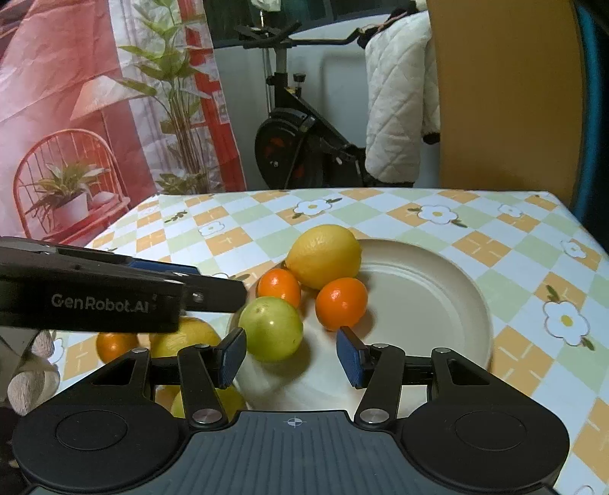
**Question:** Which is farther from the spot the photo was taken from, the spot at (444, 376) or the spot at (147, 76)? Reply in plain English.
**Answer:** For the spot at (444, 376) versus the spot at (147, 76), the deeper object is the spot at (147, 76).

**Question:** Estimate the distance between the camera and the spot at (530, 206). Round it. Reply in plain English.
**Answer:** The spot at (530, 206) appears at a camera distance of 32 centimetres.

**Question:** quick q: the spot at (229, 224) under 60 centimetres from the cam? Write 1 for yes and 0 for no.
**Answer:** 1

